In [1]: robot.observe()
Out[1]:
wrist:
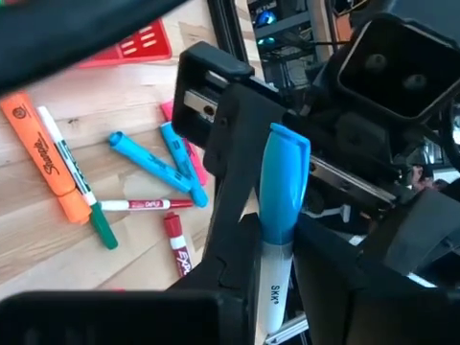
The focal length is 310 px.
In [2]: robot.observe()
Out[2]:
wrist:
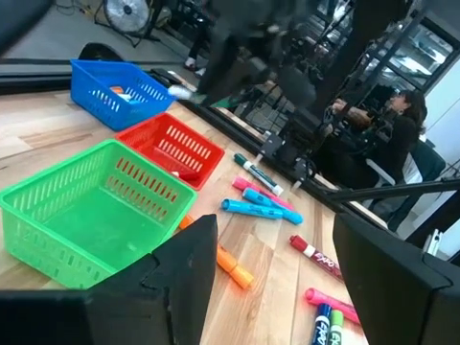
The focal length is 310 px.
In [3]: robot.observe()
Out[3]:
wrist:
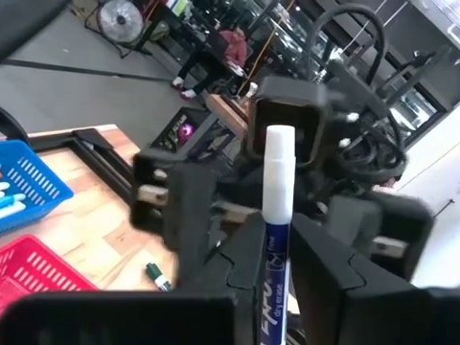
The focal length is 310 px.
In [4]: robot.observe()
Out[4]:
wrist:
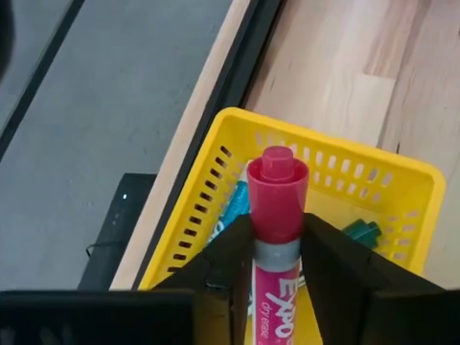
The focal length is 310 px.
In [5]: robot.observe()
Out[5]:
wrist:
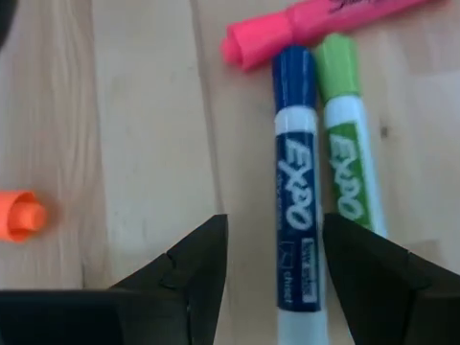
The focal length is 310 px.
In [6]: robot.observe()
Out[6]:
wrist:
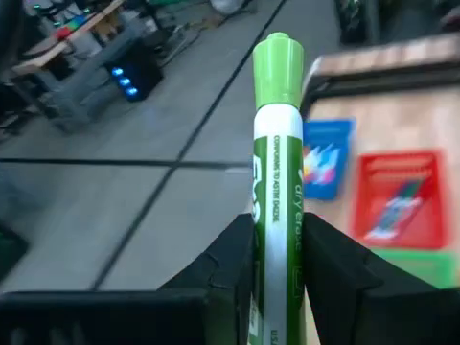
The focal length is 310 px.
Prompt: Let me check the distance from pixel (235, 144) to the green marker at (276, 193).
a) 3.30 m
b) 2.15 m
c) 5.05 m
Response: b

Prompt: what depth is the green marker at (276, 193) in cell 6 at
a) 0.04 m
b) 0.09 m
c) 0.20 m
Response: b

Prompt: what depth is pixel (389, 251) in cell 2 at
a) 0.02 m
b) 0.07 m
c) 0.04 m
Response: b

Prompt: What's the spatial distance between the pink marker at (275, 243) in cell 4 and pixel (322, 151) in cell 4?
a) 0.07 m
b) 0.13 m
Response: a

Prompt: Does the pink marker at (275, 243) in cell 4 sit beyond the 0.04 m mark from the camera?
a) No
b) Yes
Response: b

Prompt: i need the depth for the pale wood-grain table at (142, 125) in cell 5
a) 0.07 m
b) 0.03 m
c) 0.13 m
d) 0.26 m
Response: c

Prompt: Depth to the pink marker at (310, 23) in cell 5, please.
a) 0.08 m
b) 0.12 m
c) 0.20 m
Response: b

